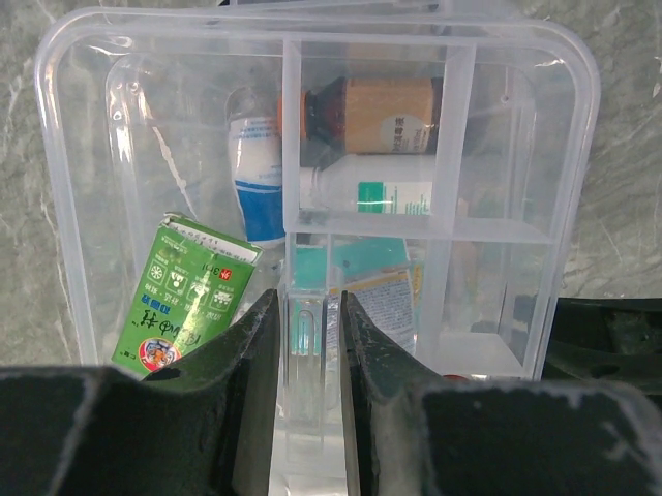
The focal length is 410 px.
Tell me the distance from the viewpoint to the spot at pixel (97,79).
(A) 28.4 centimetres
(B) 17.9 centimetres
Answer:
A
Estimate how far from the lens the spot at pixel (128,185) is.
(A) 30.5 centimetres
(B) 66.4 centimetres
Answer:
A
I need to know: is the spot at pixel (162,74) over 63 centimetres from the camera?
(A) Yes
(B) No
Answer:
B
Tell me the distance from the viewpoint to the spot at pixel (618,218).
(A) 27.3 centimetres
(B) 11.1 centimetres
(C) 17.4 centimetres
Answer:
A
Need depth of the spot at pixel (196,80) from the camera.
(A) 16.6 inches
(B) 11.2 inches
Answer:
B
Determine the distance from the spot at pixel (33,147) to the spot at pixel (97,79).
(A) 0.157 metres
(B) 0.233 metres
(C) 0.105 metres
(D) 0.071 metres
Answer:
D
